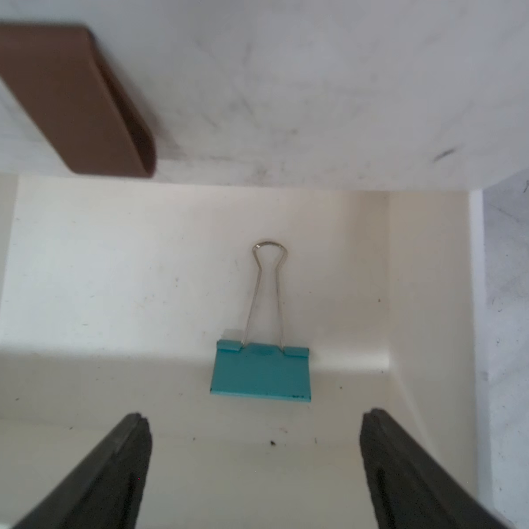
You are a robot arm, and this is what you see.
[request] Suppose a depth-based mist overlay is applied to the picture. Which of the brown strap handle seen at (68, 100) or the teal clip seen at (260, 373) would be hidden less by the mist?
[reply] the brown strap handle
[request] A tool is carried from the teal clip seen at (260, 373) straight over to the brown strap handle seen at (68, 100). Does it head right or left in the picture?
[reply] left
[request] If the brown strap handle seen at (68, 100) and the teal clip seen at (260, 373) swapped places, would the brown strap handle seen at (68, 100) look smaller to the camera afterward?
[reply] yes
[request] Making a two-panel strip of the teal clip seen at (260, 373) and the brown strap handle seen at (68, 100) arranged as they are in the photo, which panel goes on the right, the brown strap handle seen at (68, 100) or the teal clip seen at (260, 373)?
[reply] the teal clip
